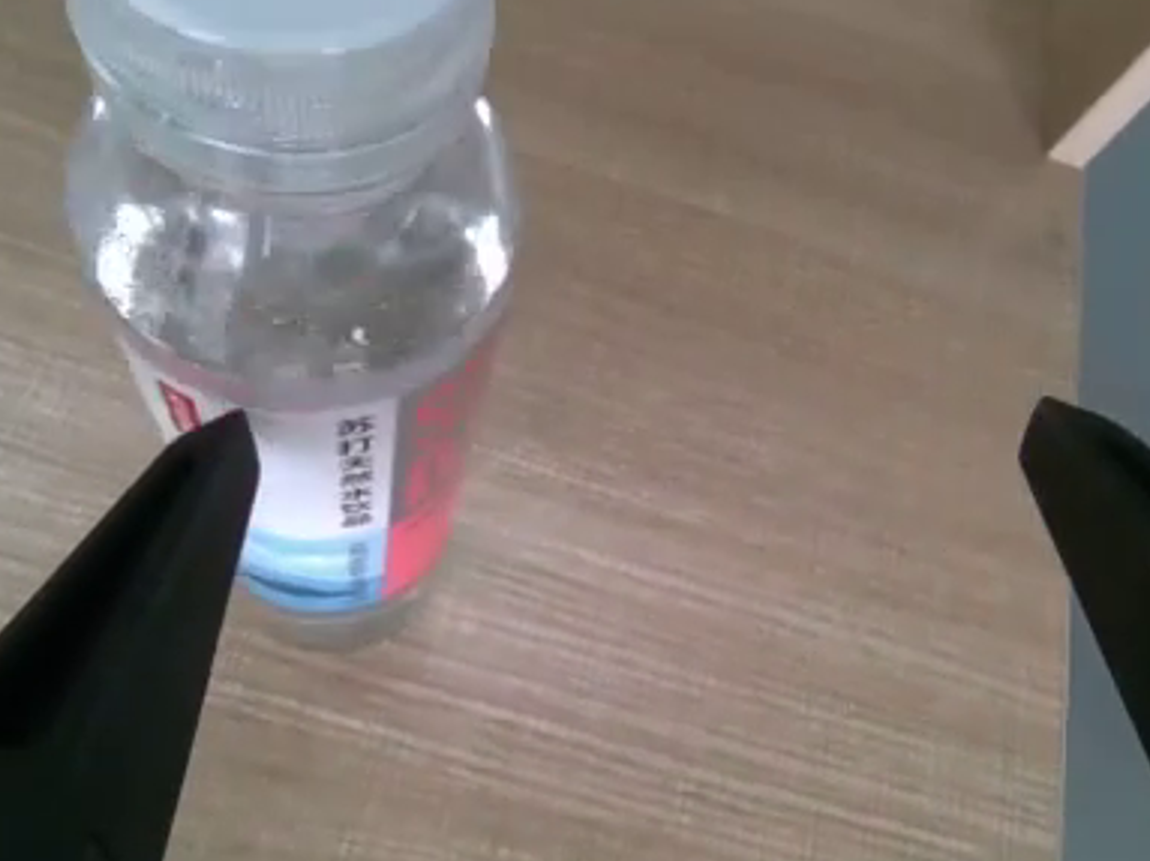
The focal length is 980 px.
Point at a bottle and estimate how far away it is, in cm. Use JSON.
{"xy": [292, 181], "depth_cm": 9.6}
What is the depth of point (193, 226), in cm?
10.4
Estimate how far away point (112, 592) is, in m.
0.085
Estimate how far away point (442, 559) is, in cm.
26.3
